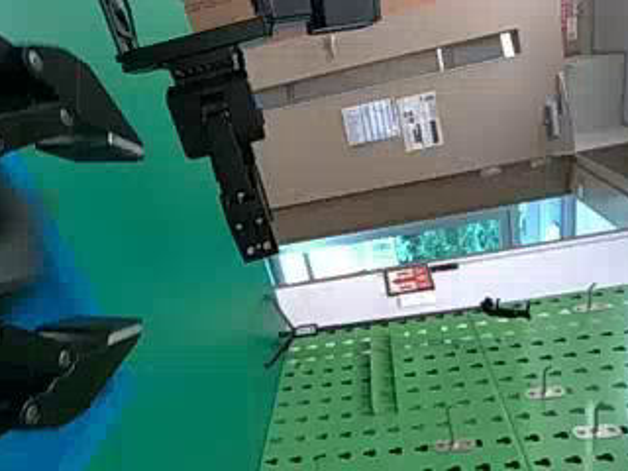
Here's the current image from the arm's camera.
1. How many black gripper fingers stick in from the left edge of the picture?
Two fingers.
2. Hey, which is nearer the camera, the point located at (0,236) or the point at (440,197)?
the point located at (0,236)
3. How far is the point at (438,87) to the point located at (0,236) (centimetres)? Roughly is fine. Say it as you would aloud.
two hundred thirty-one centimetres
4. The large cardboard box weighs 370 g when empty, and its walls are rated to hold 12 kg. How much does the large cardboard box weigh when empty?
The large cardboard box weighs 370 g when empty.
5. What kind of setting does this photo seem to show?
It looks like an indoor workspace or workshop with cardboard boxes near a window.
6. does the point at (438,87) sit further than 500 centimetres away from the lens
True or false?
false
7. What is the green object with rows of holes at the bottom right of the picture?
It is a green pegboard panel with metal hooks on it.
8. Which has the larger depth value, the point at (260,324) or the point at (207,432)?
the point at (260,324)
